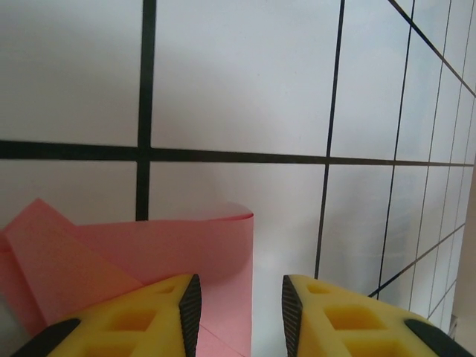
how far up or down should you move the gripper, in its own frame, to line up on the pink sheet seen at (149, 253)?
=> 0.6 inches up.
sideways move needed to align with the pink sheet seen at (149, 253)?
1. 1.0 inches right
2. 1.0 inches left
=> 2
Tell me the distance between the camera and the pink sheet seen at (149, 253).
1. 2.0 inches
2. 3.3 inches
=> 2
